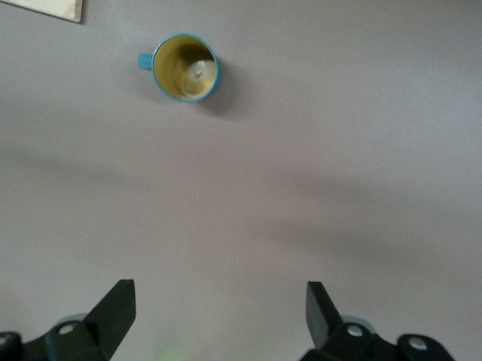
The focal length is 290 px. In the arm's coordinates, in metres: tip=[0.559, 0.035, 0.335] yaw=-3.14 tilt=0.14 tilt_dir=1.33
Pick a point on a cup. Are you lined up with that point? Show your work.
Cup: at (184, 65)
Going straight down, the gripper lands at: (241, 166)
Error right in the image ≈ -0.085 m
Error up in the image ≈ 0.160 m
Image right, in the arm's axes = (cos(yaw), sin(yaw)) = (cos(-3.14), sin(-3.14)) = (-1.000, -0.002)
Image up, in the arm's axes = (-sin(yaw), cos(yaw)) = (0.002, -1.000)
Move = error right * image right + error up * image up = -0.085 * (-1.000, -0.002) + 0.160 * (0.002, -1.000) = (0.085, -0.160) m
Target = tip + move = (0.559, 0.035) + (0.085, -0.160) = (0.644, -0.125) m
Distance to move = sqrt(0.085^2 + (-0.160)^2) = 0.181 m
Lined up (within 0.02 m)? 0.181 >= 0.02, so no
